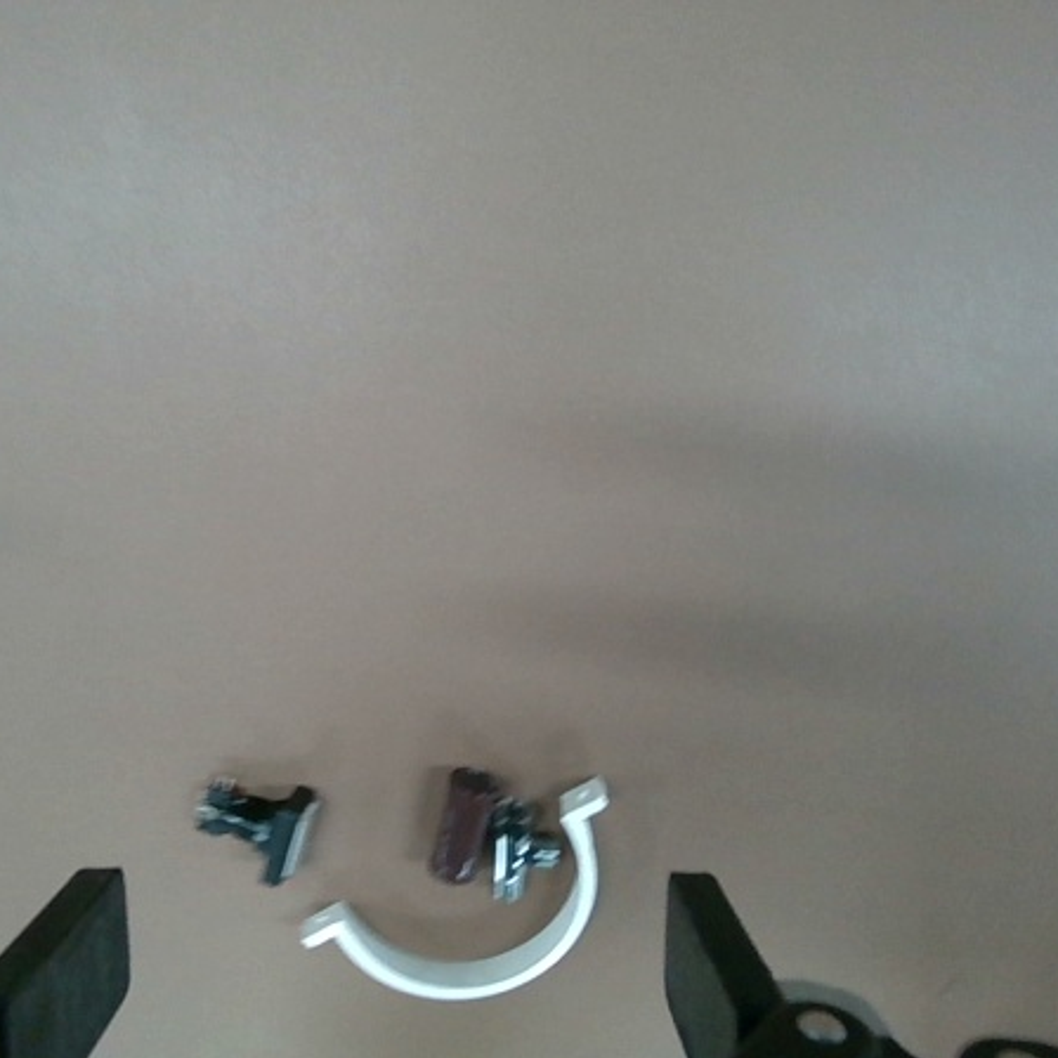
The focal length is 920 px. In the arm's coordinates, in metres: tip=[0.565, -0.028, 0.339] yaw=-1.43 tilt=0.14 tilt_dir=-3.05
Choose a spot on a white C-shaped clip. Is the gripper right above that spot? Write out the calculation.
White C-shaped clip: at (428, 978)
Going straight down, the gripper lands at: (438, 546)
Offset right in the image ~ -0.011 m
Offset up in the image ~ -0.267 m
Image right, in the arm's axes = (cos(yaw), sin(yaw)) = (cos(-1.43), sin(-1.43)) = (0.140, -0.990)
Image up, in the arm's axes = (-sin(yaw), cos(yaw)) = (0.990, 0.140)
Move = offset right * image right + offset up * image up = -0.011 * (0.140, -0.990) + (-0.267) * (0.990, 0.140) = (-0.266, -0.026) m
Target = tip + move = (0.565, -0.028) + (-0.266, -0.026) = (0.299, -0.054) m
Length of the move = sqrt((-0.266)**2 + (-0.026)**2) = 0.267 m
Lined up (within 0.02 m)? 0.267 >= 0.02, so no
